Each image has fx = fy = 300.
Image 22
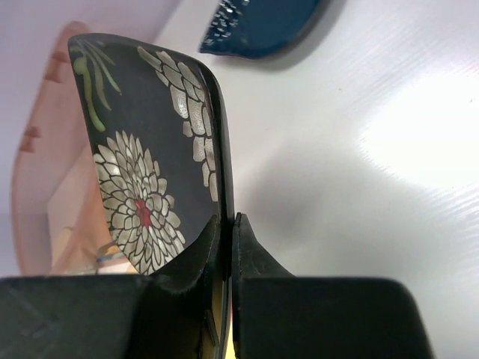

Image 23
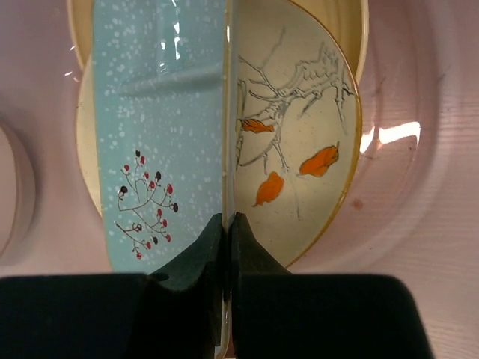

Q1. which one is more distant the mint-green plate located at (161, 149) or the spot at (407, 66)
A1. the spot at (407, 66)

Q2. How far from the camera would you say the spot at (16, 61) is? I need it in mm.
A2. around 343 millimeters

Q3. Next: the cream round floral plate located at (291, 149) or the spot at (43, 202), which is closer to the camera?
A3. the cream round floral plate located at (291, 149)

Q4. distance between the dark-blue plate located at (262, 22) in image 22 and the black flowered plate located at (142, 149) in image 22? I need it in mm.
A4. around 247 millimeters

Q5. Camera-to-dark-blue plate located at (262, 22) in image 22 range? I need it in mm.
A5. around 352 millimeters

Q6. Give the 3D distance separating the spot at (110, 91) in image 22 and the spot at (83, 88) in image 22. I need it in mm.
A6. around 32 millimeters

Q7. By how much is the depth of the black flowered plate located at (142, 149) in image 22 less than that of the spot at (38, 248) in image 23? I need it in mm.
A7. 139 millimeters

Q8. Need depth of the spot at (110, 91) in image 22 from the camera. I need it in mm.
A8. around 189 millimeters

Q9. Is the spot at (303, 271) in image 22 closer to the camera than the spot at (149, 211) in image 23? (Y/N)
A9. N

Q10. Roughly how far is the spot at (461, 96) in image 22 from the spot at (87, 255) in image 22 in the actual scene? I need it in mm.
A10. around 465 millimeters

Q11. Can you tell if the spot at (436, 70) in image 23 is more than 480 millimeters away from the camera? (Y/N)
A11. N

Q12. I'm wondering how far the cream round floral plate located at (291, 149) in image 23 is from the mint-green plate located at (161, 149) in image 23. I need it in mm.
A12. around 81 millimeters

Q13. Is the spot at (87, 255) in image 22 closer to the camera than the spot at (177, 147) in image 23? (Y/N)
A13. N

